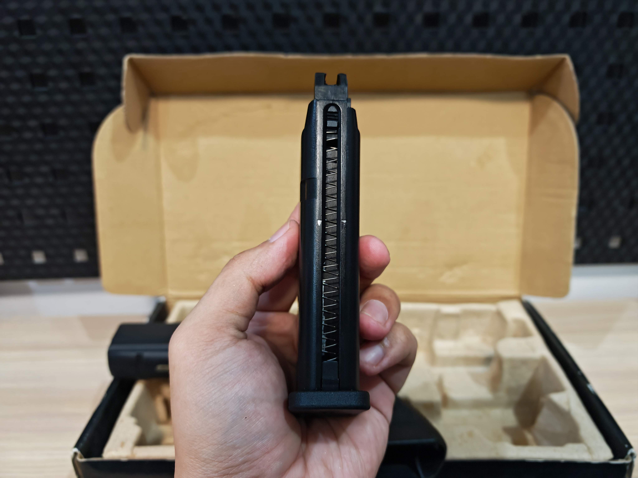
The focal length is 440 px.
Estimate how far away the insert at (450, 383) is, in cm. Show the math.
Edge pixels: (101, 456), (614, 456)
Physical size: about 37.1 cm
Size in the image = 614 - 101 = 513 px
Distance from the camera = focal length * physical size / size in the image = 440 * 37.1 / 513 = 31.8 cm
